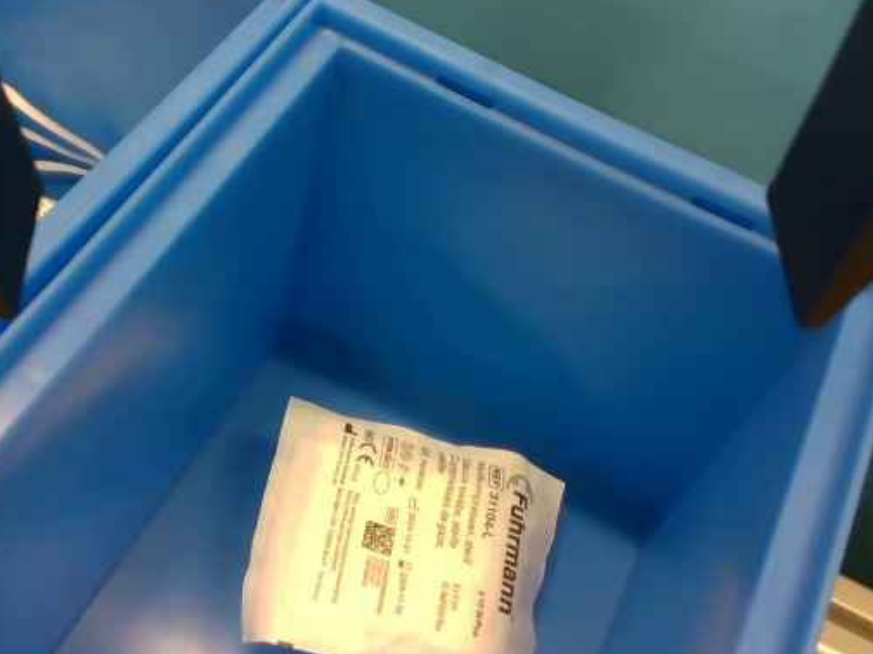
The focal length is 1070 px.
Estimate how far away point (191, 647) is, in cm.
29.0
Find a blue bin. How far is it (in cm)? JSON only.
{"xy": [395, 234], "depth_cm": 30.2}
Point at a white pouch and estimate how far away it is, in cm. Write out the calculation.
Pixel: (400, 547)
Endpoints: (258, 525), (536, 593)
Span in the image = √((536 - 258)² + (593 - 525)²) = 286 px
Physical span ≈ 7.8 cm
Depth = focal length × physical span / span in the image = 1070 × 7.8 / 286 = 29.2 cm
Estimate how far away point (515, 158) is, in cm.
26.2
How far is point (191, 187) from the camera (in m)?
0.226
